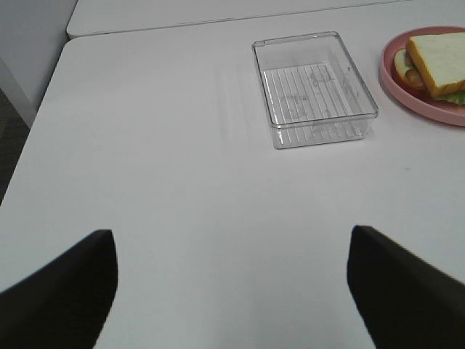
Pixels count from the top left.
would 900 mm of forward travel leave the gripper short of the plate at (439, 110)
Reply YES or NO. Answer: NO.
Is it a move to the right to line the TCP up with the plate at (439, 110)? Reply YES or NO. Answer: YES.
